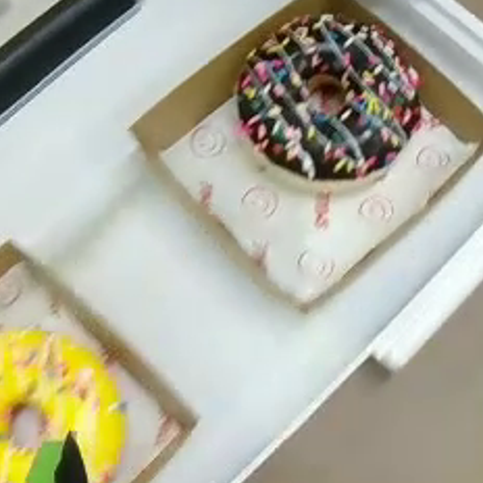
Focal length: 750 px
Query: Planning a pinch grasp on the sprinkled chocolate donut at (327, 94): how wide is it?
Result: From the image, the width of the sprinkled chocolate donut at (327, 94) is estimated at 87 millimeters.
